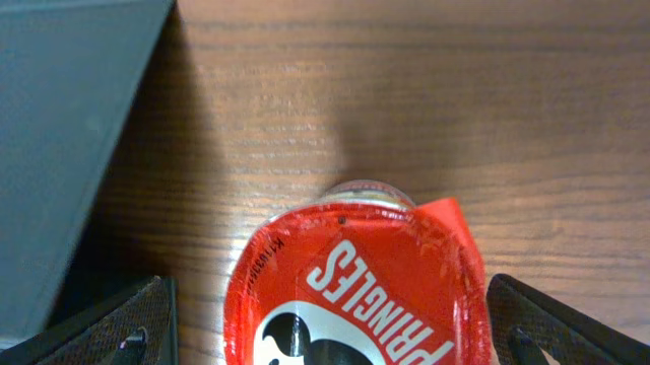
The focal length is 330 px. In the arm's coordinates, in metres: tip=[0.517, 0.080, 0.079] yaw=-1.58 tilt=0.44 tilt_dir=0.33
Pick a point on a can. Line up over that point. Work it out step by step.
Can: at (355, 287)
Spot straight below the gripper: (321, 301)
Error right in the picture ≈ 0.011 m
Error up in the picture ≈ 0.010 m
Picture right, in the arm's axes = (cos(yaw), sin(yaw)) = (cos(-1.58), sin(-1.58)) = (-0.009, -1.000)
Picture up, in the arm's axes = (-sin(yaw), cos(yaw)) = (1.000, -0.009)
Move = error right * picture right + error up * picture up = 0.011 * (-0.009, -1.000) + 0.010 * (1.000, -0.009) = (0.010, -0.011) m
Target = tip + move = (0.517, 0.080) + (0.010, -0.011) = (0.527, 0.069) m
Distance to move = sqrt(0.010^2 + (-0.011)^2) = 0.015 m
Lined up already (within 0.02 m)? 0.015 < 0.02, so yes
